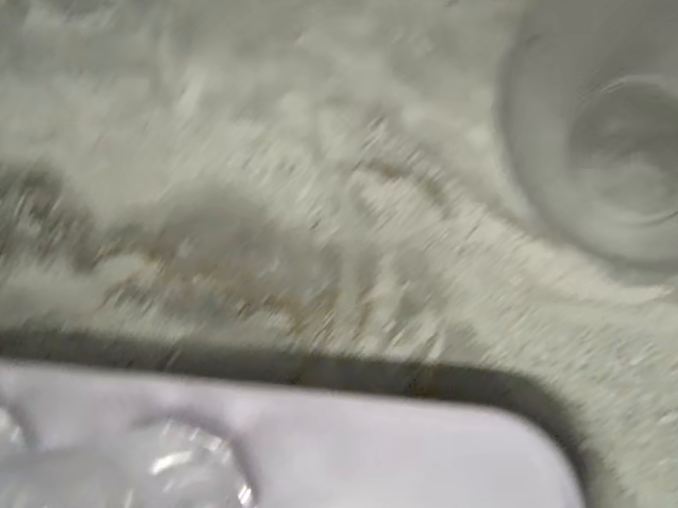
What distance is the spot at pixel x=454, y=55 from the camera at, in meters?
0.249 meters.
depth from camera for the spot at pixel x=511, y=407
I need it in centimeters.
23.9 centimeters.
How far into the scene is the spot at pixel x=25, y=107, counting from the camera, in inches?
12.4 inches.
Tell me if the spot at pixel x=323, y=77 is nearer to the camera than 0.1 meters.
No.
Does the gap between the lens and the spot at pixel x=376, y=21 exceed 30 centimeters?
No.
